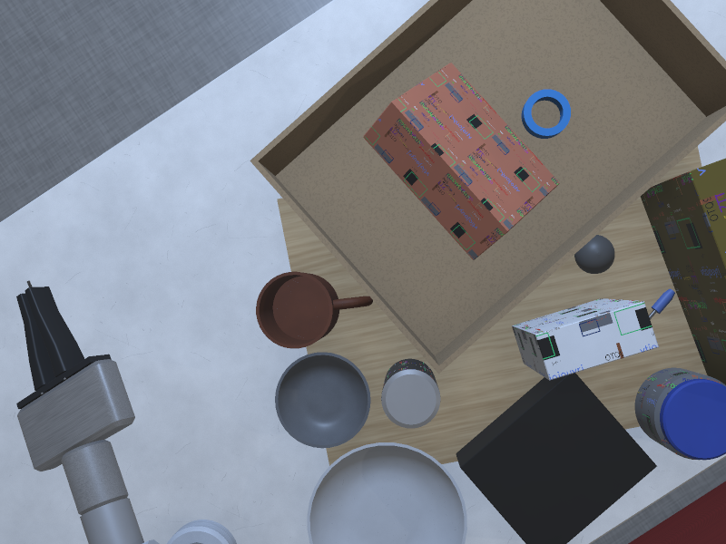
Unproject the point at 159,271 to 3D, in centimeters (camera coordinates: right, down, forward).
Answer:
(-21.4, 0.0, 99.4)

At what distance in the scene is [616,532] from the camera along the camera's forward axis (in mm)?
1721

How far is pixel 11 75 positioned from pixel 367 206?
3.561 ft

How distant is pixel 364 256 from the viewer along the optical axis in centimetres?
98.0

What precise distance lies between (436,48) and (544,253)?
23.9 cm

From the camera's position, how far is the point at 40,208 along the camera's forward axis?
1001 millimetres

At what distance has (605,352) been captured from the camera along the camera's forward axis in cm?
79.5

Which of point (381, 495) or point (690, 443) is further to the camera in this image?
point (381, 495)

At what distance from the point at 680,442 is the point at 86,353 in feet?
1.964

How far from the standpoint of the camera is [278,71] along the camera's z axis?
3.254 feet

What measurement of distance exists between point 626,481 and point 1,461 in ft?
2.092

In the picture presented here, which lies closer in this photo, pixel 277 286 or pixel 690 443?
pixel 690 443

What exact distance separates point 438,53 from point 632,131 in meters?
0.214

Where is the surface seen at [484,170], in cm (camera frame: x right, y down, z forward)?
(11.3, -9.5, 88.7)

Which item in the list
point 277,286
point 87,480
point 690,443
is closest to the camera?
point 87,480

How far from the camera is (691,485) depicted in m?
1.716

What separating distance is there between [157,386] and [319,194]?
10.37 inches

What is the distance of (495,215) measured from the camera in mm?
866

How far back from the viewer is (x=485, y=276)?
0.974 metres

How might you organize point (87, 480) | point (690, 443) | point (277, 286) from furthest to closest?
1. point (277, 286)
2. point (690, 443)
3. point (87, 480)

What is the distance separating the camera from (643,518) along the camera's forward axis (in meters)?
1.719

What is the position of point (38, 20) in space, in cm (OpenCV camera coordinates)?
(-61.0, -47.3, 178.2)
